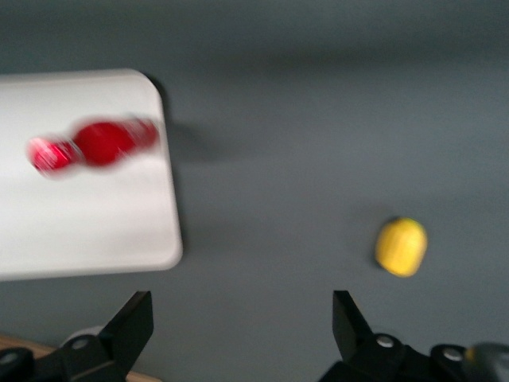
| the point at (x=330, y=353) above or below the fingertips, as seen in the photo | below |
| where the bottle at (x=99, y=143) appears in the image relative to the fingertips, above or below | above |
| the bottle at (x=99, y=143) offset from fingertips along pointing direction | 4.7 in |
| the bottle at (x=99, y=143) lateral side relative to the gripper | left |
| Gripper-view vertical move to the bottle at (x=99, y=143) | up |
